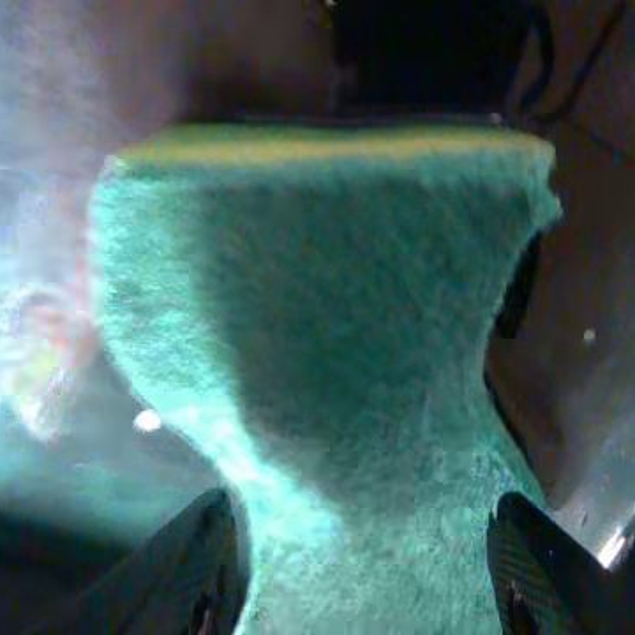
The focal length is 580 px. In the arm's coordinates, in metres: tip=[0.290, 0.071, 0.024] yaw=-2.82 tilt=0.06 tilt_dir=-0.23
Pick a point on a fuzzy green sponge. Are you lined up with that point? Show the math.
Fuzzy green sponge: pixel (323, 351)
Spot straight below the gripper: (357, 494)
Error right in the image ≈ -0.005 m
Error up in the image ≈ 0.028 m
Image right, in the arm's axes = (cos(yaw), sin(yaw)) = (cos(-2.82), sin(-2.82)) = (-0.949, -0.316)
Image up, in the arm's axes = (-sin(yaw), cos(yaw)) = (0.316, -0.949)
Move = error right × image right + error up × image up = -0.005 × (-0.949, -0.316) + 0.028 × (0.316, -0.949) = (0.014, -0.025) m
Target = tip + move = (0.290, 0.071) + (0.014, -0.025) = (0.304, 0.046) m
Length of the move = √(0.014² + (-0.025)²) = 0.029 m
Lined up (within 0.02 m)? 0.029 ≥ 0.02, so no
